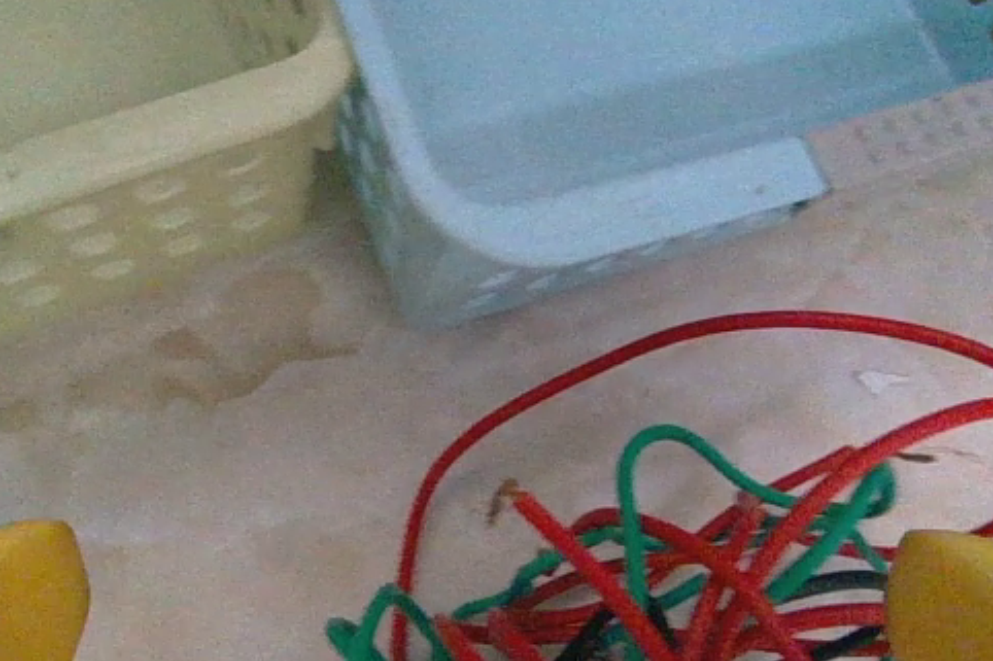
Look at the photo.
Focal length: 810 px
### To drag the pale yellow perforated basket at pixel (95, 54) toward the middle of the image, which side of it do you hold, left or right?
Right.

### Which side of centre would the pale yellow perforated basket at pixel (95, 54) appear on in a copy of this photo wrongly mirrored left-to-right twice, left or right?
Left.

